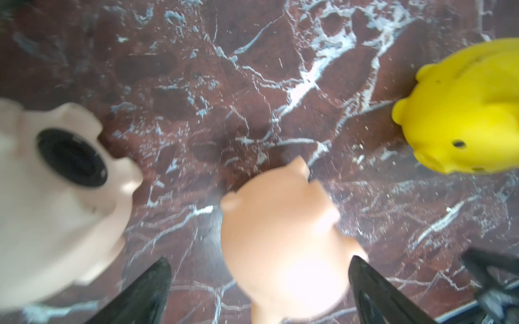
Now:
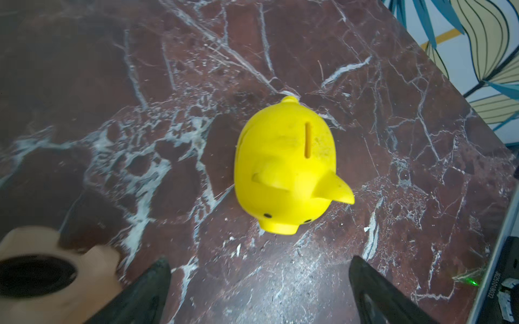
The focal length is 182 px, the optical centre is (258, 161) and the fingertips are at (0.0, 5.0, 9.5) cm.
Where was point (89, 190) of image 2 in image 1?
[285, 19]
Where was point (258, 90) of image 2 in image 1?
[467, 15]
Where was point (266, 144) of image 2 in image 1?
out of view
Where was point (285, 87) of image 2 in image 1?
[490, 31]
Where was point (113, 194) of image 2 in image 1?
[300, 38]
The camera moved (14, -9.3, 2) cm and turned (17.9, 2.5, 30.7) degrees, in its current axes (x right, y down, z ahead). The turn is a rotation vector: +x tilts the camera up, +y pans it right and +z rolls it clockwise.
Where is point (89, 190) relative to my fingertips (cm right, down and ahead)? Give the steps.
In image 1: (285, 19)
Lens distortion: small
With the camera's turn undone = (285, 19) rotated by (-17.9, -2.5, -30.7) degrees = (223, 99)
Parallax in x = 223 - 89 = 134 px
Pixels from centre = 223 - 258 = -35 px
Depth = (focal length × move right - pixels from centre × move ahead) / parallax = (182 × 14 - (-35) × 2) / 134 = (2548 - (-70)) / 134 = 2618 / 134 = 19.5 cm
Right of the camera = (x - centre x) × depth / focal length = (89 - 258) × 19.5 / 182 = -18.1 cm
Down from the camera = (y - centre y) × depth / focal length = (190 - 161) × 19.5 / 182 = 3.1 cm
Offset = (right, down, depth) - fingertips = (-18.1, 3.1, 19.5) - (0.0, 5.0, 9.5) = (-18.1, -1.9, 10.0) cm
Would the fingertips close on that exact spot? no
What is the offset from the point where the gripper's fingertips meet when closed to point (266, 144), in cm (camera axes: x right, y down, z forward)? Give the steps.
In image 1: out of view, so can't triangulate
Depth by eye ≈ 14.7 cm
Right of the camera = (x - centre x) × depth / focal length = (266 - 258) × 14.7 / 182 = 0.6 cm
Down from the camera = (y - centre y) × depth / focal length = (144 - 161) × 14.7 / 182 = -1.4 cm
Offset = (right, down, depth) - fingertips = (0.6, -1.4, 14.7) - (0.0, 5.0, 9.5) = (0.6, -6.4, 5.2) cm
Would the fingertips close on that exact spot? no
